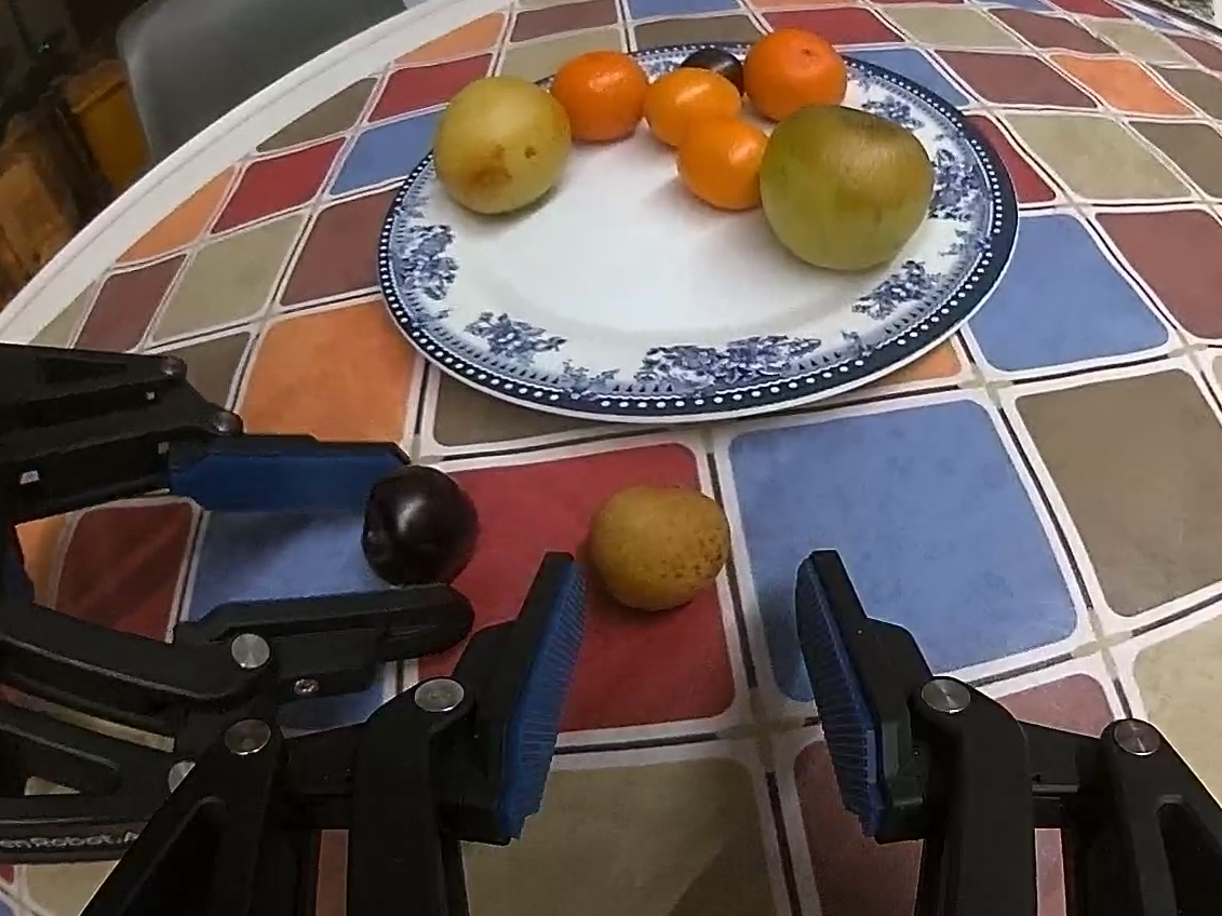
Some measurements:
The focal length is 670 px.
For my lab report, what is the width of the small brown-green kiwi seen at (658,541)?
Approx. 2.7 cm
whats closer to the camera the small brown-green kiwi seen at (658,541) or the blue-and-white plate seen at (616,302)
The small brown-green kiwi
